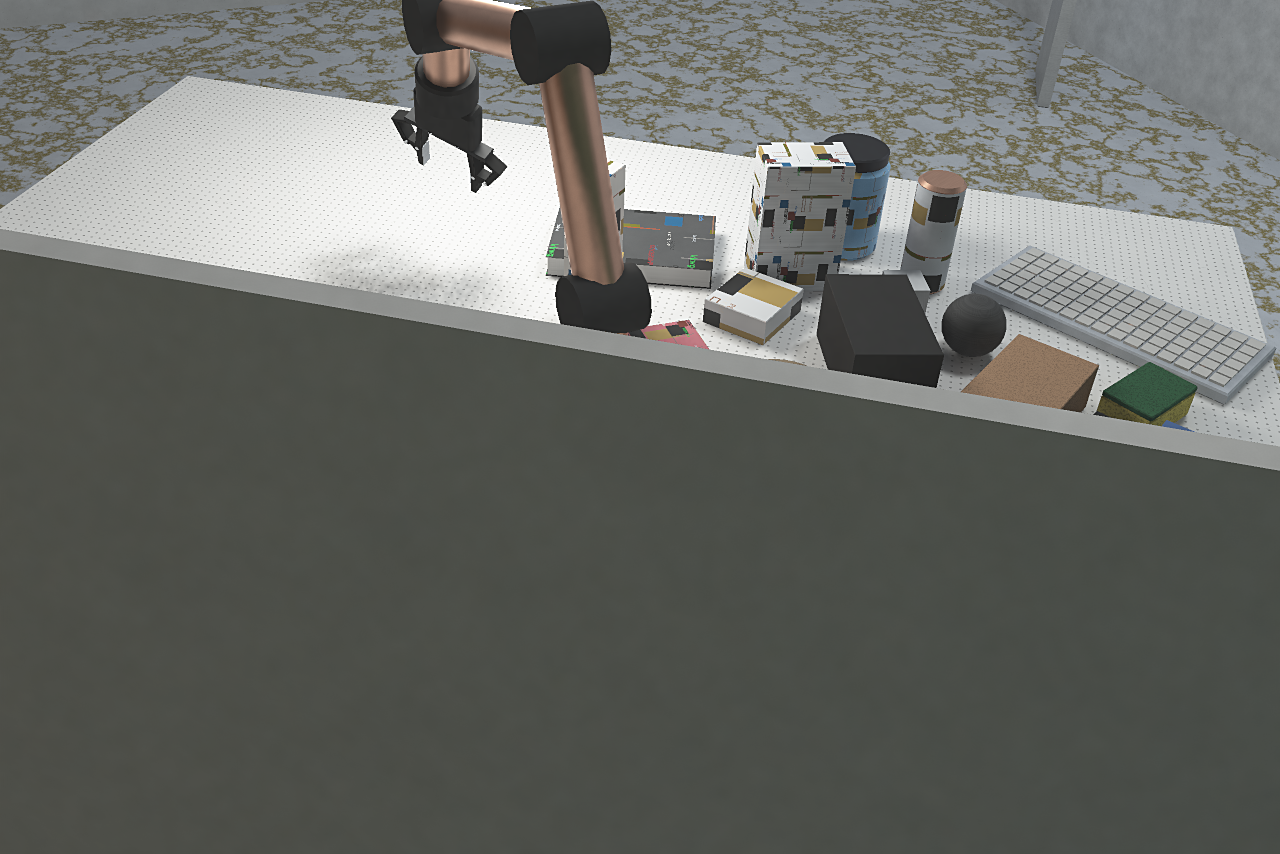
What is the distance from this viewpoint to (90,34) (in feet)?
12.685

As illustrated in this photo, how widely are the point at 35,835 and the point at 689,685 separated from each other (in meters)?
0.669

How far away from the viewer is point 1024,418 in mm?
608

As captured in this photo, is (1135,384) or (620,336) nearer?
(620,336)

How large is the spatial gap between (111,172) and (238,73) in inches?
90.03

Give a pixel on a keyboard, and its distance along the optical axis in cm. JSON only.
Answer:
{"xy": [1126, 322], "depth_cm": 136.5}

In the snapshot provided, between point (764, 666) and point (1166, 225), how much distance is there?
3.636 feet

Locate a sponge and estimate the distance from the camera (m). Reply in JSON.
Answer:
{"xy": [1148, 396], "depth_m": 1.221}

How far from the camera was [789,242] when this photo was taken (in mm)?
1375

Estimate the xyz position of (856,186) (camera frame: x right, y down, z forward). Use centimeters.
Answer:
(24.6, -27.3, 141.3)

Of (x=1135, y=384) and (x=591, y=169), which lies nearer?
(x=591, y=169)

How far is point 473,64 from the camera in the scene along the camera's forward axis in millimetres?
1262

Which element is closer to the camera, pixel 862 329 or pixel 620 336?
pixel 620 336

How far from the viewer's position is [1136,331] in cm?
135.0

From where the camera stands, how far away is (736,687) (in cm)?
76.1

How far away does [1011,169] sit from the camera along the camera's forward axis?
3397 mm

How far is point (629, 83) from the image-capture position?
3.752 metres

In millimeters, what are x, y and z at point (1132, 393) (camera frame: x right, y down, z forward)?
(484, -33, 1224)

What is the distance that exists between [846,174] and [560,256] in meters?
0.329
